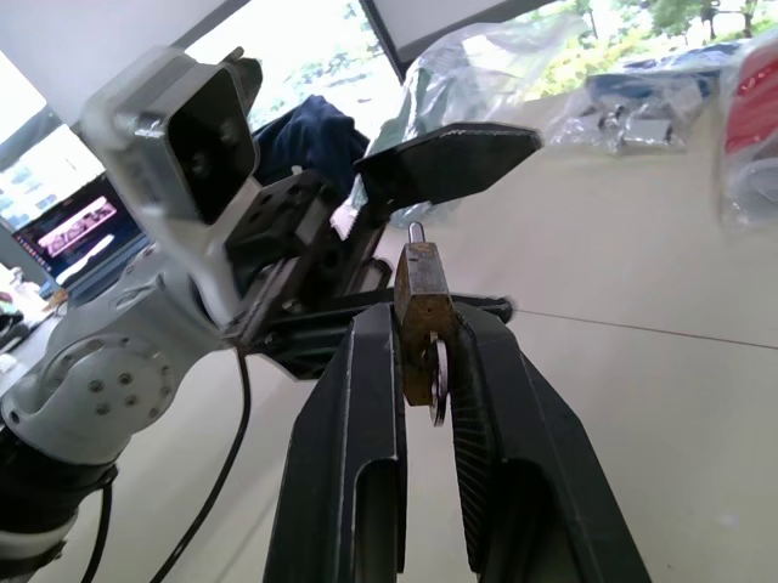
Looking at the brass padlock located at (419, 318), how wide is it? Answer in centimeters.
1.1 centimeters.
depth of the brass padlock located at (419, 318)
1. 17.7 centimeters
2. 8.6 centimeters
2
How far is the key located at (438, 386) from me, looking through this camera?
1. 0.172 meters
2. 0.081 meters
2
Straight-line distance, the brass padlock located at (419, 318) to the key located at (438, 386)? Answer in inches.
0.5 inches.
